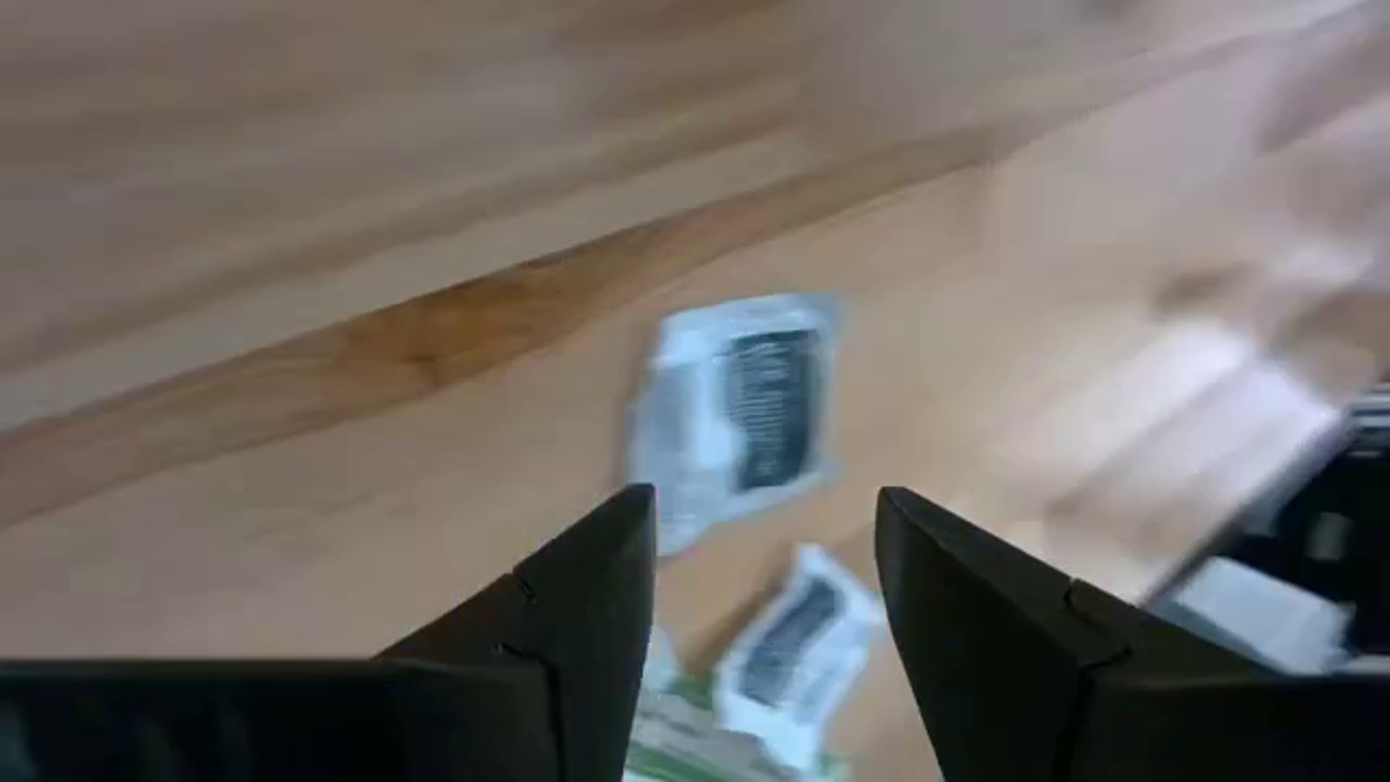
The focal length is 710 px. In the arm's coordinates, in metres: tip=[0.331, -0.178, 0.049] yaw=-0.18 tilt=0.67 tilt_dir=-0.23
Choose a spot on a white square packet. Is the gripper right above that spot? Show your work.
White square packet: at (739, 413)
Going straight down, the gripper lands at: (629, 437)
Gap right in the image ≈ 0.025 m
Gap up in the image ≈ -0.001 m
Image right, in the arm's axes = (cos(yaw), sin(yaw)) = (cos(-0.18), sin(-0.18)) = (0.984, -0.179)
Image up, in the arm's axes = (-sin(yaw), cos(yaw)) = (0.179, 0.984)
Move = gap right · image right + gap up · image up = 0.025 · (0.984, -0.179) + (-0.001) · (0.179, 0.984) = (0.024, -0.005) m
Target = tip + move = (0.331, -0.178) + (0.024, -0.005) = (0.355, -0.183) m
Length of the move = √(0.024² + (-0.005)²) = 0.025 m
Lined up (within 0.02 m)? 0.025 ≥ 0.02, so no
